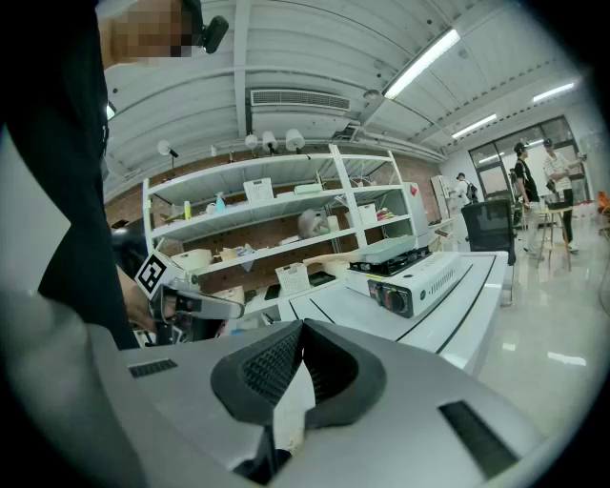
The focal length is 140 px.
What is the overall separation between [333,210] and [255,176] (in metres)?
1.192

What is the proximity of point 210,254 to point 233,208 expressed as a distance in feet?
1.591

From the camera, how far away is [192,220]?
1.013 meters

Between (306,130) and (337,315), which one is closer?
(337,315)

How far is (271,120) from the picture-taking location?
1.440m

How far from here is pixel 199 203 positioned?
154.6 centimetres

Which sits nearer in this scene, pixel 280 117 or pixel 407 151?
pixel 280 117

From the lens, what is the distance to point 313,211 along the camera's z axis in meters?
1.395

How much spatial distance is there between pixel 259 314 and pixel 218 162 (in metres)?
2.044

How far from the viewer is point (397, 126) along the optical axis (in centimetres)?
222.8

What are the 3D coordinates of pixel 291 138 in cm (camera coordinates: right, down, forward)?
(-15.2, -114.3, 129.7)

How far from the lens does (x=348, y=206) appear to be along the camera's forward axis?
1.443 m

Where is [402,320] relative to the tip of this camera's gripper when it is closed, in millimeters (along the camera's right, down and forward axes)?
(222, 109, 157)

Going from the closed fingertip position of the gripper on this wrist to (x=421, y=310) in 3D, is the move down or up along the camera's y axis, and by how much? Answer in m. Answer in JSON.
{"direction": "down", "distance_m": 0.079}

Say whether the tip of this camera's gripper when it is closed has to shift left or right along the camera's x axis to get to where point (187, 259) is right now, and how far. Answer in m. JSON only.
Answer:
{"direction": "left", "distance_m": 0.895}

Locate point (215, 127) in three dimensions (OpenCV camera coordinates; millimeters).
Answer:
(-1310, -1758, 1532)

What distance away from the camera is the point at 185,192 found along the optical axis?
3.945 ft

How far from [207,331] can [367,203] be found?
2422 mm

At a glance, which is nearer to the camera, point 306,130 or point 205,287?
point 205,287

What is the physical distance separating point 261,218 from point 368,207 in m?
1.277

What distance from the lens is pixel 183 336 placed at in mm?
174

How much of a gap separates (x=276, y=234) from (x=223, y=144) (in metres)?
1.504

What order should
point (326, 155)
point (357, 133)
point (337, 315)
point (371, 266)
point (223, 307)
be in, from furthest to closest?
1. point (357, 133)
2. point (326, 155)
3. point (371, 266)
4. point (337, 315)
5. point (223, 307)

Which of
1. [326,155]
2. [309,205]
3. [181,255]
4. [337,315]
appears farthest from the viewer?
[309,205]

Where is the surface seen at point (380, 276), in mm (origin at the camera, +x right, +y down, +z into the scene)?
(194, 76, 345)

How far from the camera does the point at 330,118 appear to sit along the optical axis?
1.589 meters

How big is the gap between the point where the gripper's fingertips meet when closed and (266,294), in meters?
1.271
